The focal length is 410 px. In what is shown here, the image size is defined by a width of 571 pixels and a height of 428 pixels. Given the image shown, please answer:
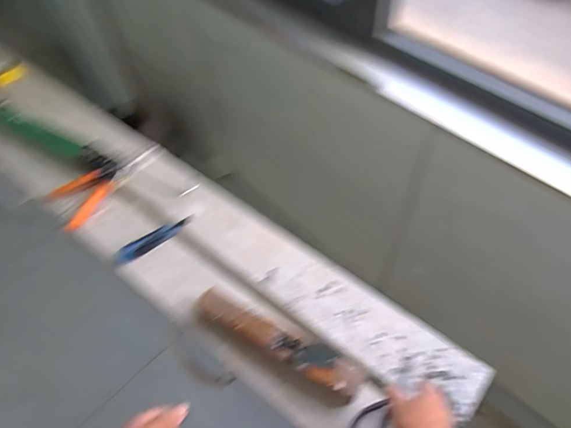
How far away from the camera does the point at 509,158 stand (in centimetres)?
172.6

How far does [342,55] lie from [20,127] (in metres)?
1.147

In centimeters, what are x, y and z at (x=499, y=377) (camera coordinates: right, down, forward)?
(86.3, 65.7, 161.6)

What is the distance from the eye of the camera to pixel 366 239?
2.037m

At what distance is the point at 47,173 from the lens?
1.220 meters

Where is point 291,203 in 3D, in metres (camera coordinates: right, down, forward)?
(0.032, -0.050, 2.017)

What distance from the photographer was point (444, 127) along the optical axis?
5.997 ft

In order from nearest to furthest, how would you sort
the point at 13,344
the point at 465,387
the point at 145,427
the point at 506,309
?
the point at 145,427, the point at 465,387, the point at 13,344, the point at 506,309

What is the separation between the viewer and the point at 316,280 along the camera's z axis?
0.795 meters

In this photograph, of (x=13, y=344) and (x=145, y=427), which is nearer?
(x=145, y=427)

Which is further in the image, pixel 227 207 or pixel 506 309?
pixel 506 309

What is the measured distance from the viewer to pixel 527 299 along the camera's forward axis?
1701mm

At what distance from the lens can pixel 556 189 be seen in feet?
5.463

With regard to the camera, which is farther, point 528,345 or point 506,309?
point 506,309

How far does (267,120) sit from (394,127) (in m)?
0.577

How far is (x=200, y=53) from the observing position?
1.590 metres

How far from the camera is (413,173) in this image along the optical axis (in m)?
1.859

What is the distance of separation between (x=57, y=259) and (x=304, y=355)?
1.296m

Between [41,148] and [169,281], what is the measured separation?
0.638 meters

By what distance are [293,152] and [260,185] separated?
0.225m

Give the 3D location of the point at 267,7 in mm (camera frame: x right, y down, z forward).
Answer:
(-64, -728, 1454)

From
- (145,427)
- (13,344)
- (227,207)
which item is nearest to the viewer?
(145,427)

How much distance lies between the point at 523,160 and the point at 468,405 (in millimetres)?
1382
